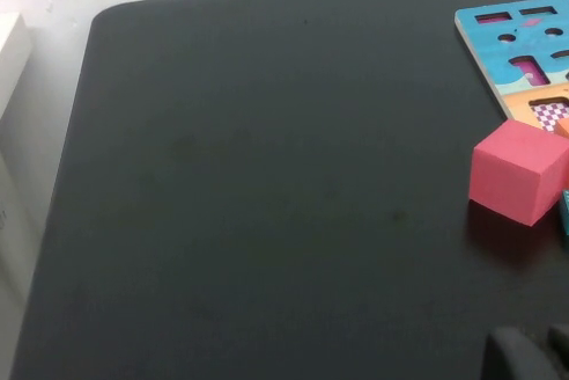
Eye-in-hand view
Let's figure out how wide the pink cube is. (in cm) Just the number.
5.0
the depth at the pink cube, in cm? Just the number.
34.7
